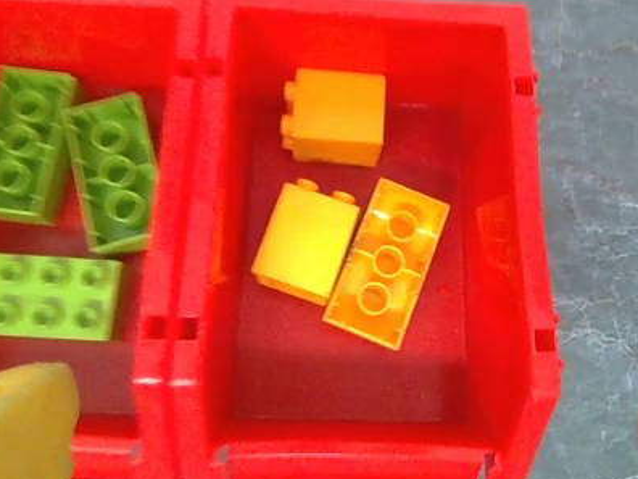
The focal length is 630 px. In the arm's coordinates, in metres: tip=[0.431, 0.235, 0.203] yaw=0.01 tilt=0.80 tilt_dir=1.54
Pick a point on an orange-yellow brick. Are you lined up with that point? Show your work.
Orange-yellow brick: at (334, 116)
Where the gripper would land, going straight down: (347, 391)
Offset right in the picture ≈ -0.006 m
Offset up in the picture ≈ 0.109 m
Picture right, in the arm's axes = (cos(yaw), sin(yaw)) = (cos(0.01), sin(0.01)) = (1.000, 0.010)
Picture up, in the arm's axes = (-sin(yaw), cos(yaw)) = (-0.010, 1.000)
Move = offset right × picture right + offset up × picture up = -0.006 × (1.000, 0.010) + 0.109 × (-0.010, 1.000) = (-0.007, 0.109) m
Target = tip + move = (0.431, 0.235) + (-0.007, 0.109) = (0.424, 0.344) m
Length of the move = √((-0.007)² + 0.109²) = 0.109 m
Lined up (within 0.02 m)? 0.109 ≥ 0.02, so no
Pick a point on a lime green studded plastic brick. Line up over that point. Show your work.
Lime green studded plastic brick: at (23, 295)
Where the gripper would land, going straight down: (347, 391)
Offset right in the picture ≈ -0.129 m
Offset up in the picture ≈ 0.036 m
Picture right, in the arm's axes = (cos(yaw), sin(yaw)) = (cos(0.01), sin(0.01)) = (1.000, 0.010)
Picture up, in the arm's axes = (-sin(yaw), cos(yaw)) = (-0.010, 1.000)
Move = offset right × picture right + offset up × picture up = -0.129 × (1.000, 0.010) + 0.036 × (-0.010, 1.000) = (-0.129, 0.035) m
Target = tip + move = (0.431, 0.235) + (-0.129, 0.035) = (0.302, 0.270) m
Length of the move = √((-0.129)² + 0.035²) = 0.134 m
Already lined up (within 0.02 m)? 0.134 ≥ 0.02, so no
